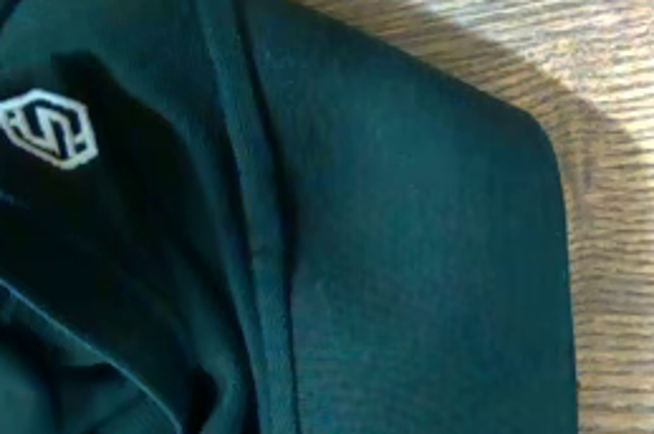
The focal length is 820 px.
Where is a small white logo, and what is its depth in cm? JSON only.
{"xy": [44, 119], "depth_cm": 15.7}
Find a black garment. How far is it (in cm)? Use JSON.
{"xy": [162, 367], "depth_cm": 16.8}
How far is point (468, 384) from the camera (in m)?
0.156
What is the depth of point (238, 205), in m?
0.160
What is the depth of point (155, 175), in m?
0.163
